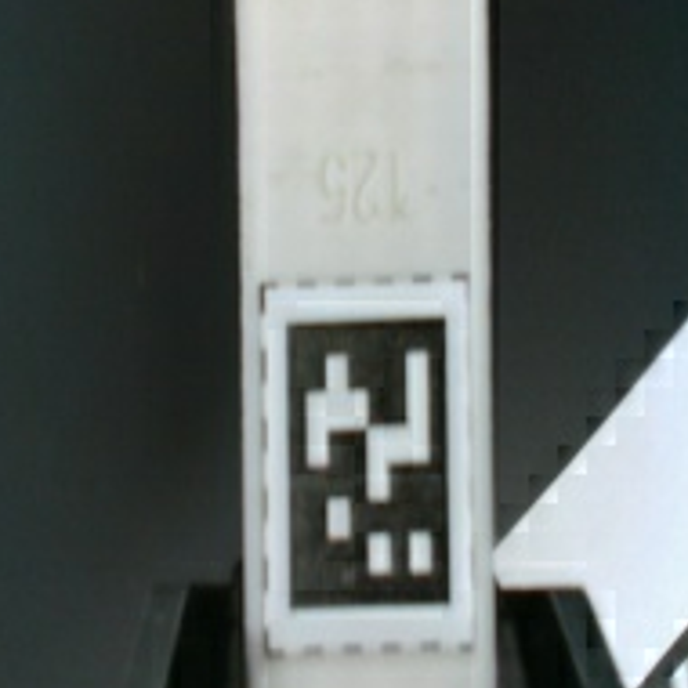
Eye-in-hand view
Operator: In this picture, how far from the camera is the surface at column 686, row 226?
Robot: 17.6 centimeters
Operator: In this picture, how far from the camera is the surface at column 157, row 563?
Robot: 15.1 centimeters
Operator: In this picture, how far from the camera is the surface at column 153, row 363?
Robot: 14.5 centimeters
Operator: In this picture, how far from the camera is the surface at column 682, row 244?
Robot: 17.6 centimeters
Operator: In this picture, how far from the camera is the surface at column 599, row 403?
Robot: 17.6 centimeters
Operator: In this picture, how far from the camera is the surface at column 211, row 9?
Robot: 13.9 centimeters
